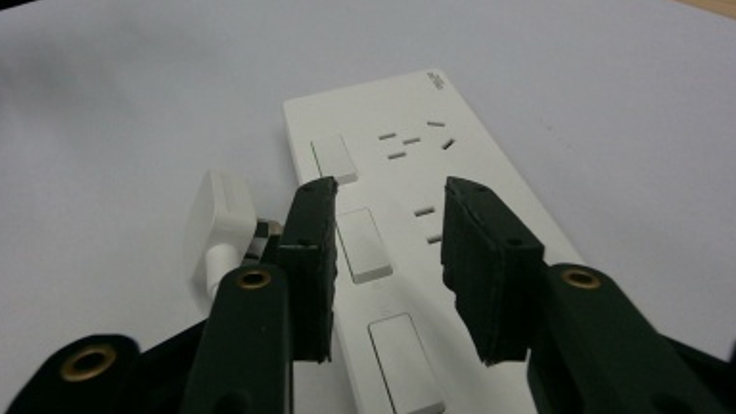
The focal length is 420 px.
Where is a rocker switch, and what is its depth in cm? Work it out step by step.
Position in the image: (367, 242)
Endpoints: (345, 250), (380, 239)
Apparent size = √((380 − 345)² + (250 − 239)²) = 37 px
True size ≈ 1.3 cm
Depth = focal length × true size ÷ apparent size = 420 × 1.3 ÷ 37 = 14.8 cm
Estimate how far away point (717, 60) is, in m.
0.247
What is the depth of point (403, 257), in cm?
14.4
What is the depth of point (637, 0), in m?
0.299
